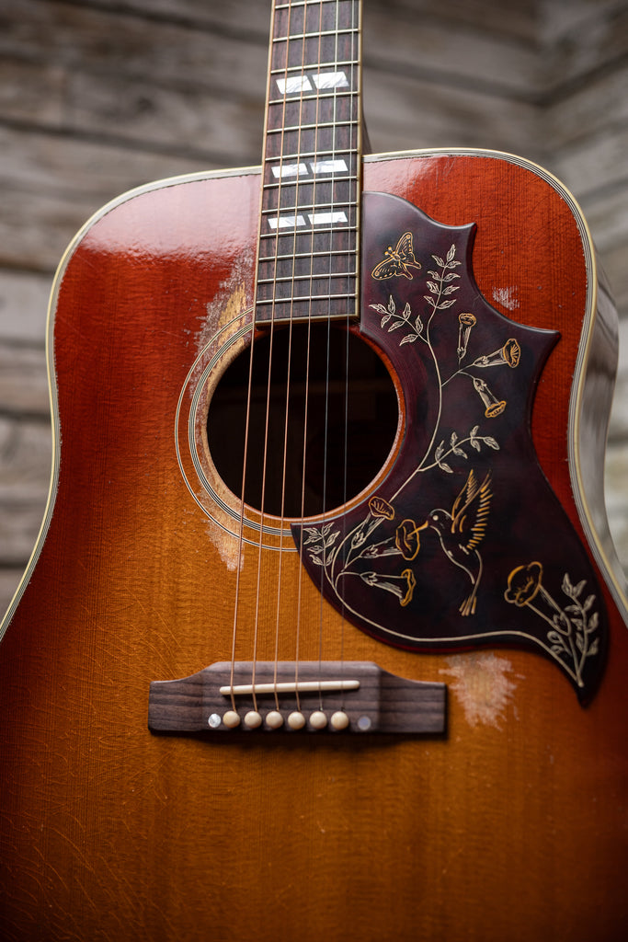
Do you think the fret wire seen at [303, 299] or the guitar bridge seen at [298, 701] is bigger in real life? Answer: The guitar bridge
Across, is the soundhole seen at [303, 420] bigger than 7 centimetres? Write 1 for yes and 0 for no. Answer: 1
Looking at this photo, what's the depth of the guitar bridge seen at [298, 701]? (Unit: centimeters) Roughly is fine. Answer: 65 centimetres
